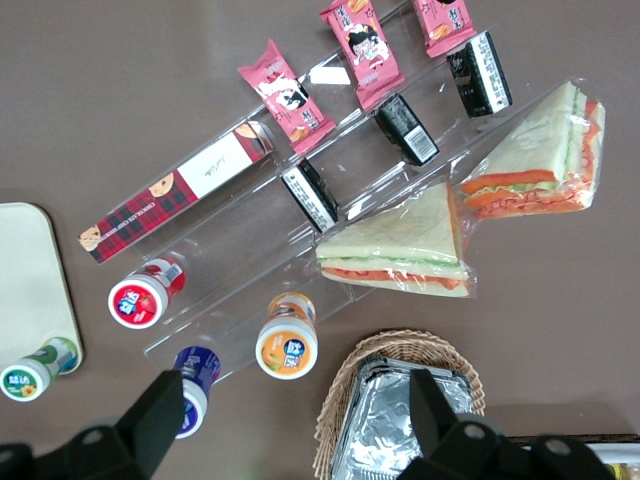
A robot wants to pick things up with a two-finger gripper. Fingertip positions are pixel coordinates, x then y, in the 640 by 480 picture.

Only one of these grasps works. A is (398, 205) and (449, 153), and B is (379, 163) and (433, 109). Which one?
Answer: B

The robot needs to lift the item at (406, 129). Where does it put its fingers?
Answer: [[382, 148], [422, 115]]

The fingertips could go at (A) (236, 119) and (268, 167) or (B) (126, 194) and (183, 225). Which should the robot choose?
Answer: B

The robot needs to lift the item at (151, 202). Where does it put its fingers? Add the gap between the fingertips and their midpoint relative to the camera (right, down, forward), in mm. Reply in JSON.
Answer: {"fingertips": [[163, 169], [196, 215]], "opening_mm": 64, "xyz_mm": [-170, -56, 453]}

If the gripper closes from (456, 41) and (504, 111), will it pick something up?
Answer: No

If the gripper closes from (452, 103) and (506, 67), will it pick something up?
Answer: Yes

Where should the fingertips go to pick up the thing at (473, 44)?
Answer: [[445, 99], [510, 66]]

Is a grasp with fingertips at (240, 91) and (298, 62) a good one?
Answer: Yes

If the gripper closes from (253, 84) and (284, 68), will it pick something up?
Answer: No

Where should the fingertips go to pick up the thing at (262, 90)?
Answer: [[244, 99], [303, 64]]

